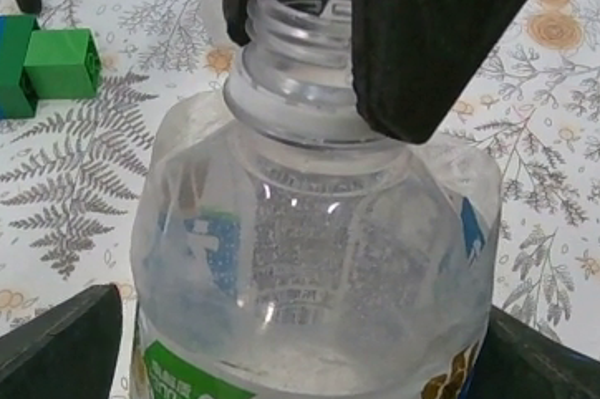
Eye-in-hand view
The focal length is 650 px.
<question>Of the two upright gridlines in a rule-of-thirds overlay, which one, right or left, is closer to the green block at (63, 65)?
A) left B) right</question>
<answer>A</answer>
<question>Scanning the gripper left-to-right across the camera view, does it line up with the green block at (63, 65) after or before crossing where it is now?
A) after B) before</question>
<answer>B</answer>
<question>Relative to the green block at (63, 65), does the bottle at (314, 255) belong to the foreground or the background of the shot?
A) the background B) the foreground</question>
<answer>B</answer>
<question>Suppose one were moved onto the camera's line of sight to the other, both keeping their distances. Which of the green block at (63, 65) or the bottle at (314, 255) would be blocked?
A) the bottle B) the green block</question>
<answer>B</answer>
